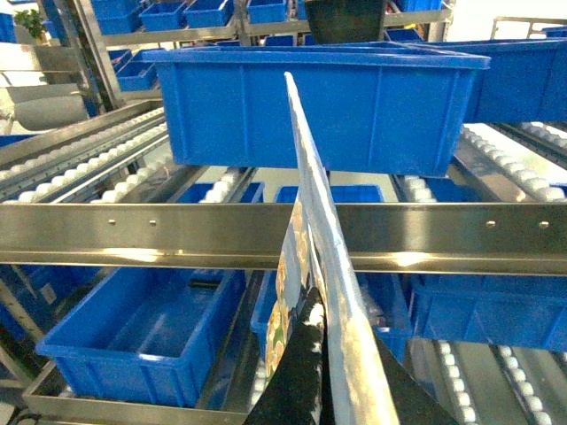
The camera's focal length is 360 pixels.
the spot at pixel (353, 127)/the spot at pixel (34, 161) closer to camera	The spot at pixel (353, 127)
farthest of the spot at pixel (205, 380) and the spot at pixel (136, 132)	The spot at pixel (136, 132)
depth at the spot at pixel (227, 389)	83cm
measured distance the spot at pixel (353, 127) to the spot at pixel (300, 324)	48cm
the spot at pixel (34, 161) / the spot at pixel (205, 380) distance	62cm
